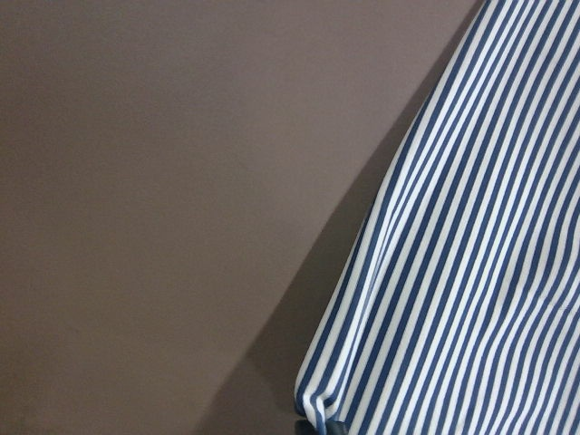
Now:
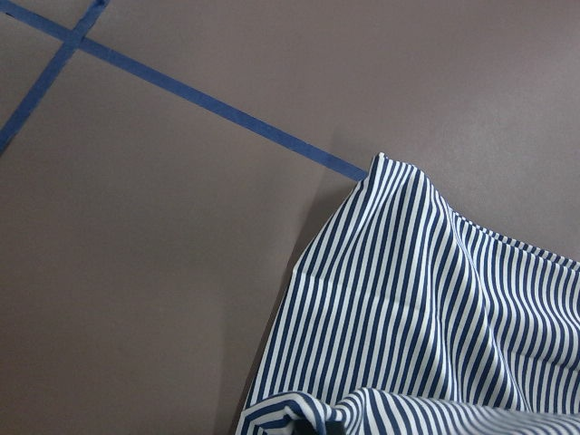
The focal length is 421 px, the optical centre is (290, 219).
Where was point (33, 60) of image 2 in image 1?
out of view
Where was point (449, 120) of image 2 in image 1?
out of view
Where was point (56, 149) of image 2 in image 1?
out of view
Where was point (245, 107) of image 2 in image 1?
out of view
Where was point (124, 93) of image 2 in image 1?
out of view
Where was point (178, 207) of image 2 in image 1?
out of view
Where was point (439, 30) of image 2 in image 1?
out of view
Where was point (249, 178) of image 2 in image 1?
out of view
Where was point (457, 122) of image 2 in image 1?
out of view
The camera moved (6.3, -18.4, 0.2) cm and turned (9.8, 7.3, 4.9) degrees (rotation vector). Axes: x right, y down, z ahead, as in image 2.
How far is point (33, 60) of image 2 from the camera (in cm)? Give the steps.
Match in image 1: out of view, so can't triangulate
Estimated depth ≈ 26.7 cm
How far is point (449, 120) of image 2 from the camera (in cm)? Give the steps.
Match in image 1: out of view, so can't triangulate
Estimated depth ≈ 30.0 cm
